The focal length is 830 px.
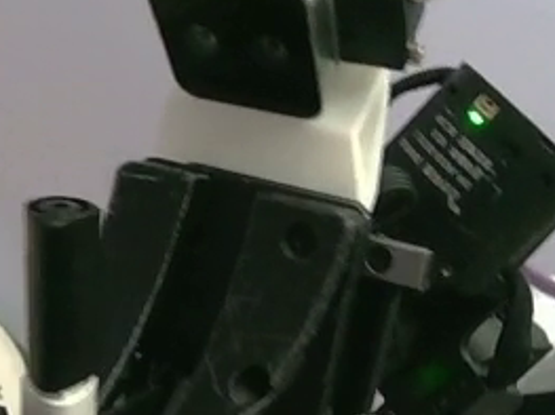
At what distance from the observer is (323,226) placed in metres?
0.17

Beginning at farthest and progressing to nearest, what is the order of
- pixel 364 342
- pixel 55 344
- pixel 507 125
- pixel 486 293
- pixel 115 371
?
pixel 486 293, pixel 507 125, pixel 364 342, pixel 115 371, pixel 55 344

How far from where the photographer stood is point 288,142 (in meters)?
0.20

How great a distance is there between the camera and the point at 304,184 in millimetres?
202

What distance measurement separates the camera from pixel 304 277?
0.17m

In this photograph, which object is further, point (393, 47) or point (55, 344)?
point (393, 47)

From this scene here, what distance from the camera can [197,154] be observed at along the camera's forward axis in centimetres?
21.1

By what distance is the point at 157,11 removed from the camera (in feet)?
0.64

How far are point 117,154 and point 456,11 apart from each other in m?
0.37

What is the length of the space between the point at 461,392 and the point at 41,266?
0.700 ft

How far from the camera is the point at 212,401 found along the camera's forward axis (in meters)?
0.17

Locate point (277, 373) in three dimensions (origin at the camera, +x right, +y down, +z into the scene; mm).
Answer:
(0, 34, 166)

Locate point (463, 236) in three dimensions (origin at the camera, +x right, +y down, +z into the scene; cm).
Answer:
(5.6, 0.9, 25.4)

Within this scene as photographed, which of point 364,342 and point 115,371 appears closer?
point 115,371

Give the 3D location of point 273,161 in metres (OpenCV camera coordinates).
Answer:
(-0.001, -0.011, 0.204)

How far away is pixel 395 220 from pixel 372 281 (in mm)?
67

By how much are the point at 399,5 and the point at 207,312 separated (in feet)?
0.26

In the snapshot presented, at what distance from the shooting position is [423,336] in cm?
30.0

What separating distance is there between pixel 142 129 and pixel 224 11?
69.3 cm

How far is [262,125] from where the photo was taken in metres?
0.20

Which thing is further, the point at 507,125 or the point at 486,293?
the point at 486,293

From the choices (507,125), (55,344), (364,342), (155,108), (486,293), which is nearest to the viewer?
(55,344)

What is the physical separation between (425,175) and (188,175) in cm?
9.1
